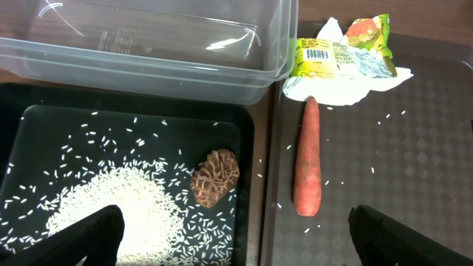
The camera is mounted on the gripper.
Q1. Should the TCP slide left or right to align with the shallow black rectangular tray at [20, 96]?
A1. left

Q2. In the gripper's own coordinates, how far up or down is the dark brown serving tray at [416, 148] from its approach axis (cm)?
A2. down: 7.6 cm

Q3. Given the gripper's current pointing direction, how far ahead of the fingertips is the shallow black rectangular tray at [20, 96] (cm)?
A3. 17.3 cm

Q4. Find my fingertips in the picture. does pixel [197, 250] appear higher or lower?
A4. lower

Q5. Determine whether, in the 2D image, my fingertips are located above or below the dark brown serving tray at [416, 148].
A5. below

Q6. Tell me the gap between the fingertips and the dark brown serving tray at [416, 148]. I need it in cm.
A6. 30.2 cm

